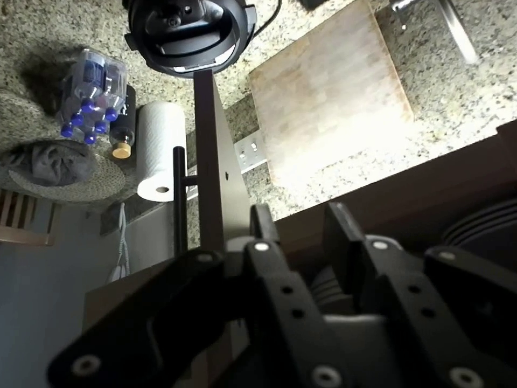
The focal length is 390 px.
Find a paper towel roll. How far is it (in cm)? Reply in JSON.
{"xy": [161, 140], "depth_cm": 119.6}
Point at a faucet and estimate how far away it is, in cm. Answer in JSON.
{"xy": [457, 32], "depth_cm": 68.3}
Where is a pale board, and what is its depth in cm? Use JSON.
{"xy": [331, 91], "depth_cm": 98.8}
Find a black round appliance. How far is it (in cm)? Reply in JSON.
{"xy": [190, 45], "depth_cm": 72.6}
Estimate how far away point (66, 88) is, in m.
1.067
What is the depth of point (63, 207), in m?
1.939
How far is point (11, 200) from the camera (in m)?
1.732
